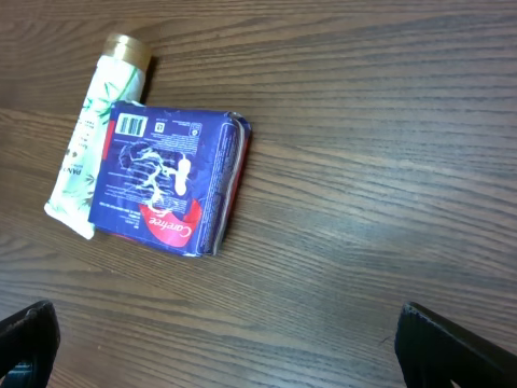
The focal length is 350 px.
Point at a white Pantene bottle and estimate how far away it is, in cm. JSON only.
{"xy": [116, 84], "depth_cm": 34.4}
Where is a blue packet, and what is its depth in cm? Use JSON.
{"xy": [175, 149], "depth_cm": 29.1}
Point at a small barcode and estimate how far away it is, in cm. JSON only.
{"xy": [131, 124], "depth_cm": 31.1}
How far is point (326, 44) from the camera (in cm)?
31.1
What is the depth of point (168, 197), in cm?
29.0
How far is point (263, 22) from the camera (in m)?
0.337
